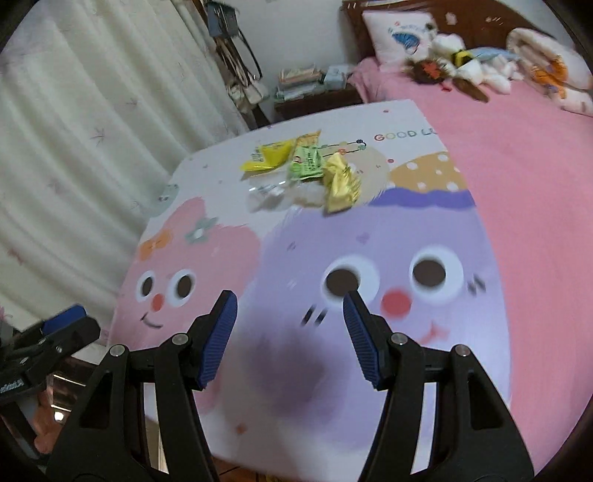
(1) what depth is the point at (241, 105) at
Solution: 109 cm
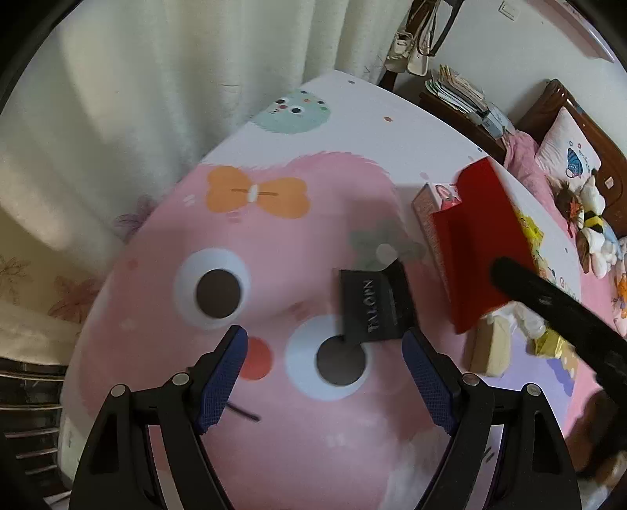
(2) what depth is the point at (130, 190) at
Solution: 23 cm
